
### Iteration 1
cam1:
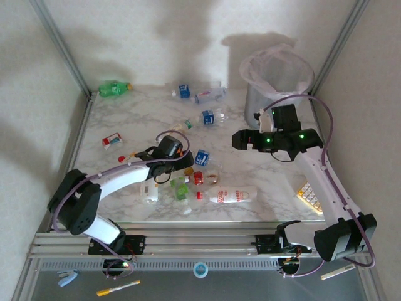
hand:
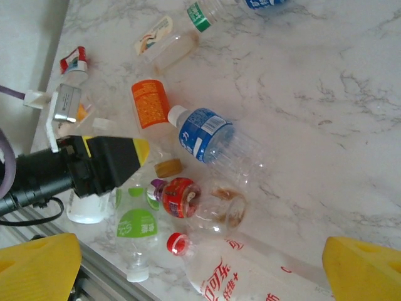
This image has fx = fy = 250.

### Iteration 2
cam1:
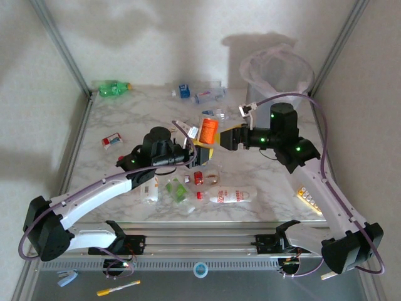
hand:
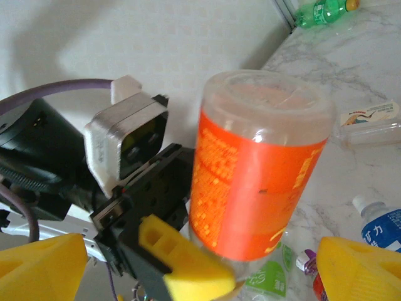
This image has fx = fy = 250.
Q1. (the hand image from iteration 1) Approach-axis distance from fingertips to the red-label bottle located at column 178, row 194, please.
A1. Approximately 20.3 cm

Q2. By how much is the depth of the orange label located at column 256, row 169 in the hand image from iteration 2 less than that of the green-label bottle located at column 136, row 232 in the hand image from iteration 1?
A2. 26.5 cm

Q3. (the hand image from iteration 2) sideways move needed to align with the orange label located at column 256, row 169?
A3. 2.1 cm right

